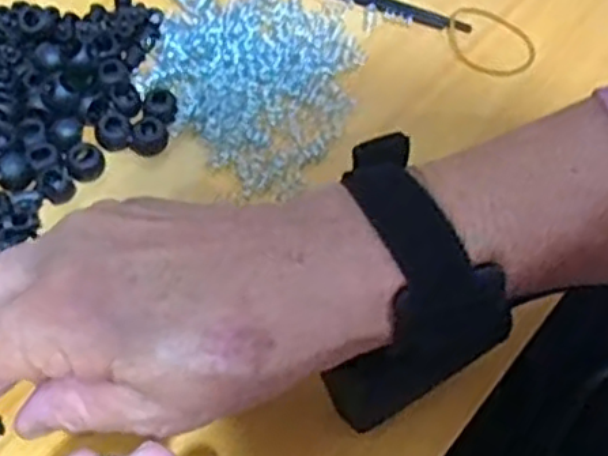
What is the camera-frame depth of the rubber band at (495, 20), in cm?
44.5
